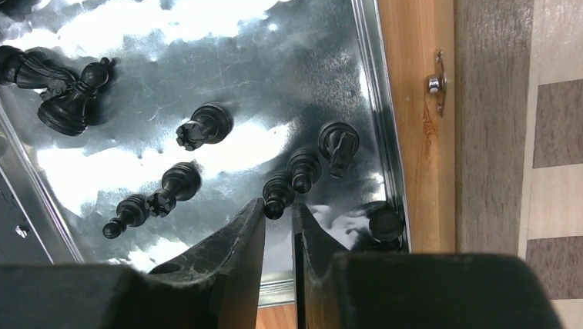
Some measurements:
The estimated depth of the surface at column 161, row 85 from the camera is 5.9 inches.
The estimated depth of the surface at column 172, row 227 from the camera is 6.9 inches.
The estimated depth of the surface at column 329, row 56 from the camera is 5.4 inches.
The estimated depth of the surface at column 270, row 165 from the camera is 6.1 inches.
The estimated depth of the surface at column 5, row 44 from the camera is 6.0 inches.
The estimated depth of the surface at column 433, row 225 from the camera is 6.3 inches.
